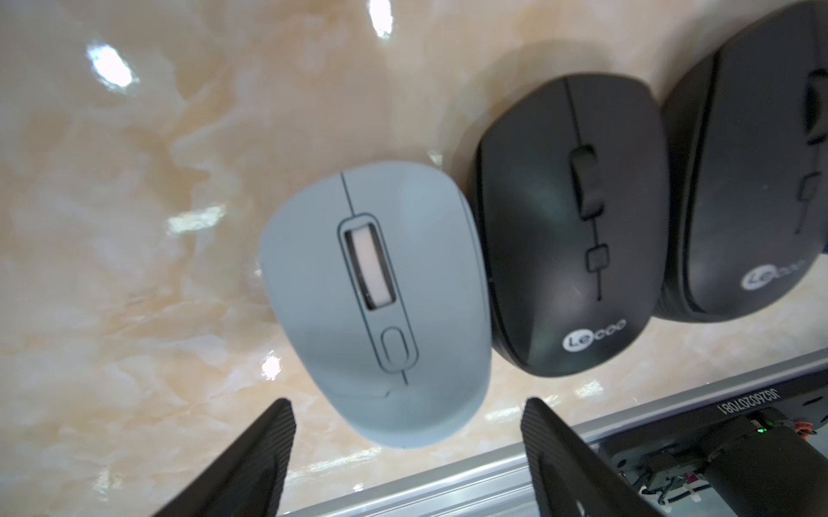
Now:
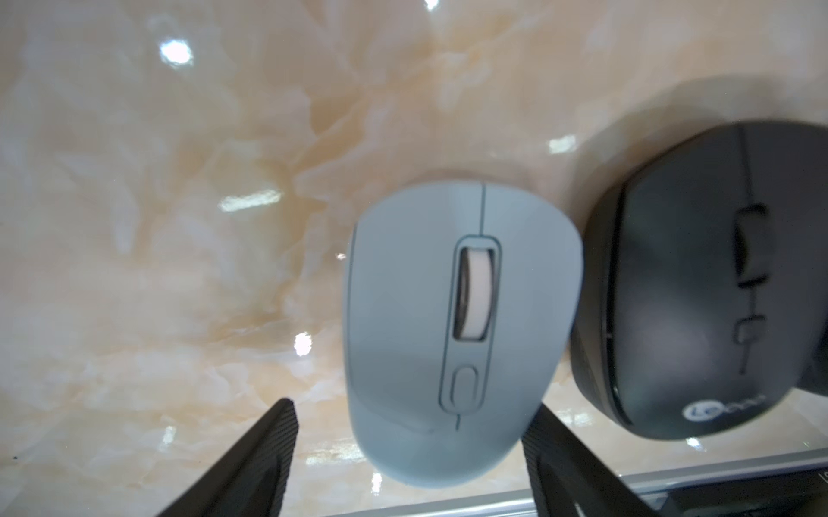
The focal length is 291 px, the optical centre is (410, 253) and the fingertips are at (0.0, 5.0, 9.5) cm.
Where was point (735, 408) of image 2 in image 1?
[602, 334]
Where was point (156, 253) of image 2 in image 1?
[23, 238]
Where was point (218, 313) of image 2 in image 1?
[108, 301]
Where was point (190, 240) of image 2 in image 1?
[61, 220]
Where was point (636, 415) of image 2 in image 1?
[527, 354]
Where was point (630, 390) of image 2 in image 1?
[515, 330]
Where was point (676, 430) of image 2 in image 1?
[565, 364]
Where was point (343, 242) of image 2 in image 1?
[234, 215]
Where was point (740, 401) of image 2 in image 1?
[606, 328]
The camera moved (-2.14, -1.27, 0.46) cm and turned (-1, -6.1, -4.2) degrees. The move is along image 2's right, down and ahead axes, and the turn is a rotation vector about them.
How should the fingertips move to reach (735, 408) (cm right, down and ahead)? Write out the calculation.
In image 1: (602, 334)
Lens distortion: small
Without the rotation = (602, 334) rotated by (1, 6.1, 4.2) degrees = (642, 351)
Shift in x = 642 - 735 = -93 px
Pixels from centre = 642 - 410 = 232 px
Depth = (focal length · move right - pixels from centre · move ahead) / shift = (291 · (-2.14) - 232 · 0.46) / (-93) = (-622.74 - 106.72) / (-93) = -729.46 / (-93) = 7.8 cm
Right of the camera ≈ 8.7 cm
Down from the camera ≈ 3.9 cm
From the fingertips = (right, down, depth) - fingertips = (8.7, 3.9, 7.8) - (0.0, 5.0, 9.5) = (8.7, -1.1, -1.7) cm
If I closed now, would that point be between the fingertips? no
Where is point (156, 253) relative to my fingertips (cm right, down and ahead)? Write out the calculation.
In image 1: (23, 238)
Lens distortion: small
Without the rotation = (23, 238) rotated by (1, 6.1, 4.2) degrees = (100, 211)
Shift in x = 100 - 156 = -56 px
Pixels from centre = 100 - 410 = -310 px
Depth = (focal length · move right - pixels from centre · move ahead) / shift = (291 · (-2.14) - (-310) · 0.46) / (-56) = (-622.74 - (-142.6)) / (-56) = -480.14 / (-56) = 8.6 cm
Right of the camera = (x - centre x) · depth / focal length = (156 - 410) · 8.6 / 291 = -7.5 cm
Down from the camera = (y - centre y) · depth / focal length = (253 - 253) · 8.6 / 291 = 0.0 cm
From the fingertips = (right, down, depth) - fingertips = (-7.5, 0.0, 8.6) - (0.0, 5.0, 9.5) = (-7.5, -5.0, -0.9) cm
If I closed now, would that point be between the fingertips? no
